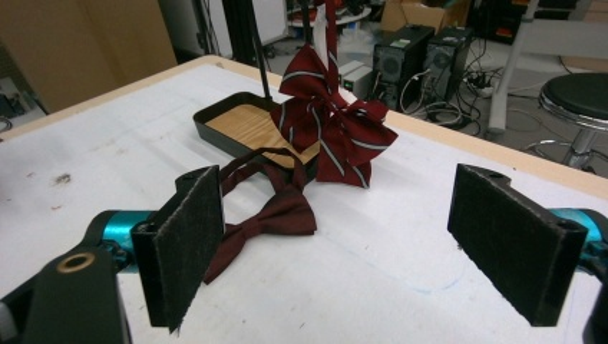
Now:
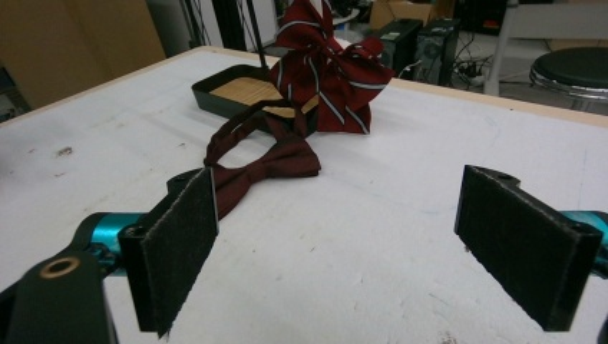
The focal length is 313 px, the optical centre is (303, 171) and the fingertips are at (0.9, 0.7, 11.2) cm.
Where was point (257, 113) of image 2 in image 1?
[256, 158]
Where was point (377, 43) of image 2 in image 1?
[381, 107]
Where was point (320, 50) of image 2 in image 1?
[324, 103]
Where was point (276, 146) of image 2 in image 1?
[272, 200]
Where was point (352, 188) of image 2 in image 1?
[346, 253]
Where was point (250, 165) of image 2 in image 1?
[245, 222]
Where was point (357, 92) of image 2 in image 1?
[359, 150]
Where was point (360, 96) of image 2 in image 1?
[362, 154]
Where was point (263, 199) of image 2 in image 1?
[257, 259]
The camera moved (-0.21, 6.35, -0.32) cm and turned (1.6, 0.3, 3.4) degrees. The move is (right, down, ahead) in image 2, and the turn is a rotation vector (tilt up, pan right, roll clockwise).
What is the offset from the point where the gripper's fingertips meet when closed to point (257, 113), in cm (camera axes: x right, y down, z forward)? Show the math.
Same point in image 1: (256, 158)
Lens distortion: small
Corrected for the turn = (256, 158) rotated by (-1.6, -0.3, -3.4) degrees = (254, 170)
Parallax in y = 170 - 113 = 57 px
Pixels from centre = 170 - 171 = -1 px
Depth = (focal length * move down - pixels from centre * move ahead) / parallax = (313 * 6.35 - (-1) * (-0.32)) / 57 = (1987.55 - 0.32) / 57 = 1987.23 / 57 = 34.9 cm
Right of the camera = (x - centre x) * depth / focal length = (257 - 303) * 34.9 / 313 = -5.1 cm
Down from the camera = (y - centre y) * depth / focal length = (113 - 171) * 34.9 / 313 = -6.5 cm
Offset = (right, down, depth) - fingertips = (-5.1, -6.5, 34.9) - (0.9, 0.7, 11.2) = (-6.0, -7.2, 23.7) cm
Between the fingers? no
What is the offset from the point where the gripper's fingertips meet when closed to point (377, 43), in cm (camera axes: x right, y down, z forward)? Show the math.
Same point in image 1: (381, 107)
Lens distortion: small
Corrected for the turn = (381, 107) rotated by (-1.6, -0.3, -3.4) degrees = (375, 112)
Parallax in y = 112 - 43 = 69 px
Pixels from centre = 112 - 171 = -59 px
Depth = (focal length * move down - pixels from centre * move ahead) / parallax = (313 * 6.35 - (-59) * (-0.32)) / 69 = (1987.55 - 18.88) / 69 = 1968.67 / 69 = 28.5 cm
Right of the camera = (x - centre x) * depth / focal length = (377 - 303) * 28.5 / 313 = 6.7 cm
Down from the camera = (y - centre y) * depth / focal length = (43 - 171) * 28.5 / 313 = -11.7 cm
Offset = (right, down, depth) - fingertips = (6.7, -11.7, 28.5) - (0.9, 0.7, 11.2) = (5.8, -12.4, 17.3) cm
Between the fingers? no
